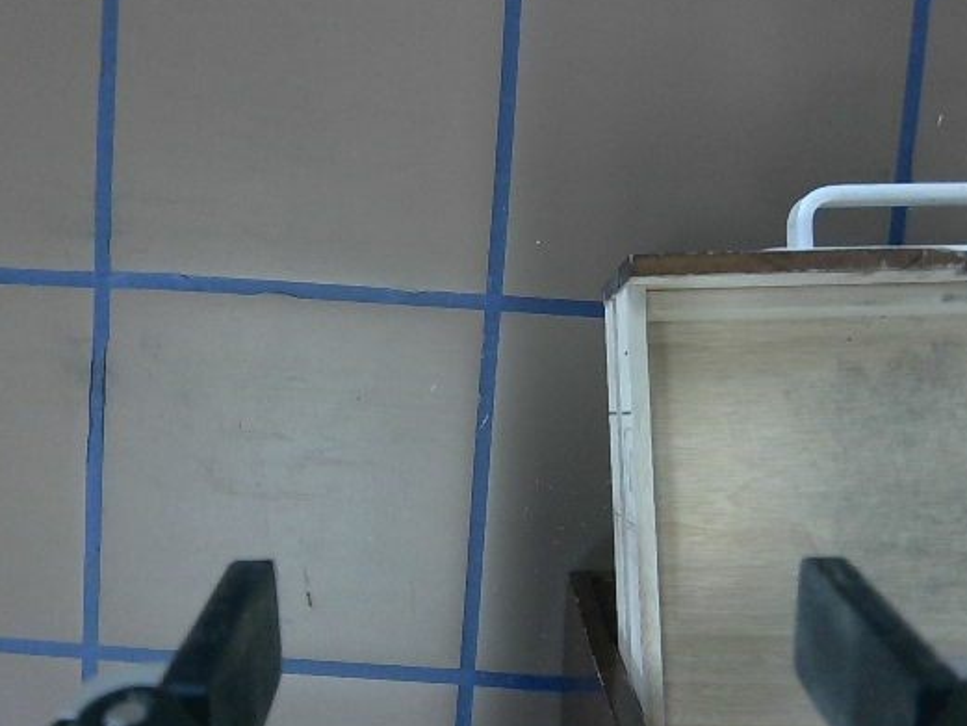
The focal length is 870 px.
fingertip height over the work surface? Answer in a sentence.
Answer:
The tips are 37.2 cm up.
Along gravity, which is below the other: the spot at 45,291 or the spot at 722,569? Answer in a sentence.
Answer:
The spot at 45,291 is lower.
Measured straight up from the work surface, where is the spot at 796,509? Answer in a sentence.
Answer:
It's 11.7 cm up.
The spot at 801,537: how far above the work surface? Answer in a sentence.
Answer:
It's 11.9 cm up.
